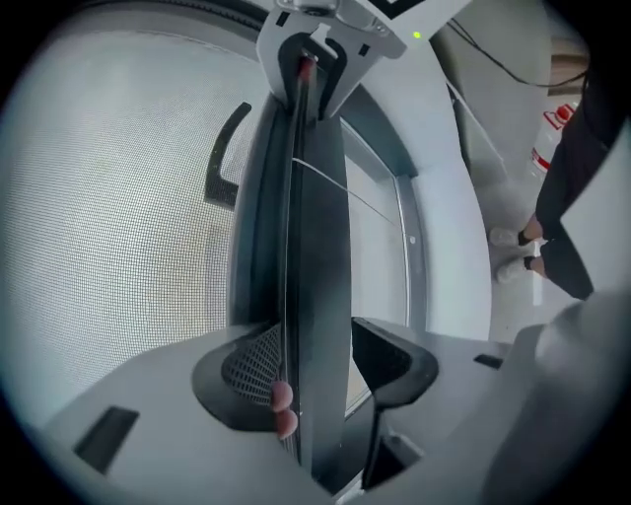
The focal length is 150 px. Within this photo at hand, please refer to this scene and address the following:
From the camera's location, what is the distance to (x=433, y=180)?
621 mm

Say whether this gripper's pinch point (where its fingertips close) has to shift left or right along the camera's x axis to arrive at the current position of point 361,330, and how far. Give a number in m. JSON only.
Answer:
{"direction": "right", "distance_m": 0.018}

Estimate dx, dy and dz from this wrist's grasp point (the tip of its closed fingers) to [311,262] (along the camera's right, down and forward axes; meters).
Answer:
(-0.011, -0.044, 0.003)

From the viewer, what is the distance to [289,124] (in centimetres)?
11.9

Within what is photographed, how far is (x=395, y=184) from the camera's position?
70.2 cm

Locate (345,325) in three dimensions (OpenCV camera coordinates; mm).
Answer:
(29, 71, 130)

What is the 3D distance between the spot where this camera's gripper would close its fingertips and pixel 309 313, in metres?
0.014

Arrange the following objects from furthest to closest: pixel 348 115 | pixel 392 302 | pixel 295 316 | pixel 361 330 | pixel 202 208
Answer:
pixel 392 302 → pixel 348 115 → pixel 202 208 → pixel 295 316 → pixel 361 330

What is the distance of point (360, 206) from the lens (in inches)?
17.92

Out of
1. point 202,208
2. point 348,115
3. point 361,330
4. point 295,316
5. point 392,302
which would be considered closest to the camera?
point 361,330

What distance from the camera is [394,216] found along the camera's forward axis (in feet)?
2.101

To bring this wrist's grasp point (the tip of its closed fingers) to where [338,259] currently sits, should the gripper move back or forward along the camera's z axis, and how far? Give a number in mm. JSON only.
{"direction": "forward", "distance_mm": 22}

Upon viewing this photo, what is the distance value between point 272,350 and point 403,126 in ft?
2.415

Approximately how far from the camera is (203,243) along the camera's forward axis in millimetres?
136

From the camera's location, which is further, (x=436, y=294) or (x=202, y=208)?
(x=436, y=294)

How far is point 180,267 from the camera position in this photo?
0.118 meters

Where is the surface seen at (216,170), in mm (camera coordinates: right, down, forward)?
(-96, -78, 118)

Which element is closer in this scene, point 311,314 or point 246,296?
point 246,296

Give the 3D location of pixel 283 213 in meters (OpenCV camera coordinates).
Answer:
(-0.023, -0.027, 0.106)

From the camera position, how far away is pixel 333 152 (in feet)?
0.480

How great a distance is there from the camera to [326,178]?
13.4 cm

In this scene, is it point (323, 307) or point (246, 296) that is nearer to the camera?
point (246, 296)

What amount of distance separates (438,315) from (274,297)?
0.787 meters

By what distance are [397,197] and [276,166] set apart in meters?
0.767

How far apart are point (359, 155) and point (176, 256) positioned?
0.616 metres

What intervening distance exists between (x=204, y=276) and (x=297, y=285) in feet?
0.347

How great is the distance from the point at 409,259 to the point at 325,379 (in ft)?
2.212
